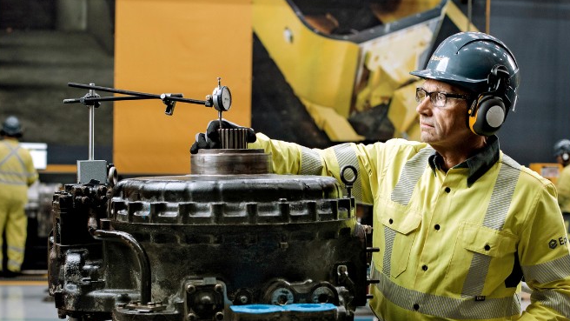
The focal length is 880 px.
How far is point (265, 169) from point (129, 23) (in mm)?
8212

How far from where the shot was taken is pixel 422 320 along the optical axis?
2122 mm

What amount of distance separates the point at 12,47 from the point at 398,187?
323 inches

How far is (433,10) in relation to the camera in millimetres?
10105

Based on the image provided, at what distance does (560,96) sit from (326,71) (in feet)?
9.36

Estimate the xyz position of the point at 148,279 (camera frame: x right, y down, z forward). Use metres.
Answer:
(-0.24, 0.21, 1.53)

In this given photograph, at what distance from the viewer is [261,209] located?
1.51m

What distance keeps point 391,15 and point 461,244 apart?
322 inches

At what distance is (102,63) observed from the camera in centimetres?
961

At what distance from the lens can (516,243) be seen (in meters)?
2.13

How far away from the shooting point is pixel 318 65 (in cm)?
985

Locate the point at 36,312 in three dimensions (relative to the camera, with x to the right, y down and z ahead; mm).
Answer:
(-2124, 1306, 7645)

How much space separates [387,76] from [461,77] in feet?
26.0

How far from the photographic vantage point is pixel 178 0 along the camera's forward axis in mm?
9611

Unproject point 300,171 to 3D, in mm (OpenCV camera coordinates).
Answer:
(39, 29, 2258)

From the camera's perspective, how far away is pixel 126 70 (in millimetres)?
9587

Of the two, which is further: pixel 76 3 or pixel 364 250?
pixel 76 3

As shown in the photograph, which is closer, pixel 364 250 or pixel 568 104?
pixel 364 250

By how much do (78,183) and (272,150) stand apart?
518 mm

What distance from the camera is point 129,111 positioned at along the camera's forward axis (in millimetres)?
9563

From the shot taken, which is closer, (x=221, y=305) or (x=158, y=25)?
(x=221, y=305)
